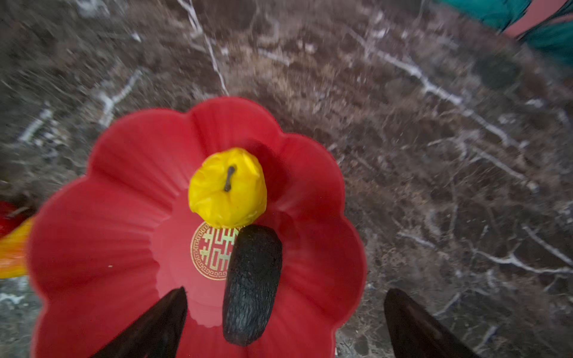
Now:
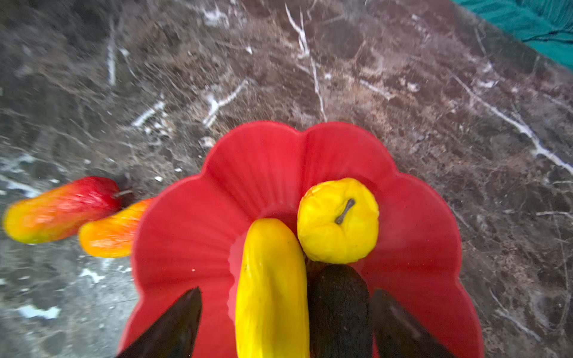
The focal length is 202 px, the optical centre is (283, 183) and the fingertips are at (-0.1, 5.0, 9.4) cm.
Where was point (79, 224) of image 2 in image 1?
out of view
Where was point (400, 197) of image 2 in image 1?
[294, 155]
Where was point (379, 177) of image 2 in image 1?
[272, 141]
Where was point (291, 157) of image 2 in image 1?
[187, 139]
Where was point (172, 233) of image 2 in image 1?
[74, 236]
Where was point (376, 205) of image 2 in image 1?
[258, 167]
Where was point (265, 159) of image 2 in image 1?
[162, 146]
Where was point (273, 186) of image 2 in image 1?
[180, 170]
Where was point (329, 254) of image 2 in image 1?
[216, 219]
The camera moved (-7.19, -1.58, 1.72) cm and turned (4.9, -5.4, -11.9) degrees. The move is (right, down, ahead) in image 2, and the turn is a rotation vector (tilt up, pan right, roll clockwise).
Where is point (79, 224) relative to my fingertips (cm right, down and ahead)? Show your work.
Same point in image 1: out of view, so can't triangulate
Depth by eye: about 16.9 cm
Right of the camera: about -17.2 cm
Down from the camera: about 3.2 cm
From the fingertips = (right, down, depth) - fingertips = (-17.2, 3.2, 16.9) - (-0.1, 5.0, 9.4) = (-17.1, -1.8, 7.5) cm
Between the fingers? no
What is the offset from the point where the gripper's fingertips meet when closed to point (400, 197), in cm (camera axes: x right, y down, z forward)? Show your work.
Same point in image 1: (294, 155)
Lens distortion: small
With the camera's turn undone = (294, 155) rotated by (-4.9, 5.4, 11.9) degrees = (317, 177)
Shift in x = 317 - 400 = -83 px
Pixels from centre = 317 - 283 = 34 px
Depth = (focal length * move right - pixels from centre * move ahead) / shift = (202 * (-7.19) - 34 * 1.72) / (-83) = (-1452.38 - 58.48) / (-83) = -1510.86 / (-83) = 18.2 cm
Right of the camera: about 10.6 cm
Down from the camera: about 1.1 cm
From the fingertips = (right, down, depth) - fingertips = (10.6, 1.1, 18.2) - (-0.1, 5.0, 9.4) = (10.7, -3.9, 8.8) cm
Between the fingers? no
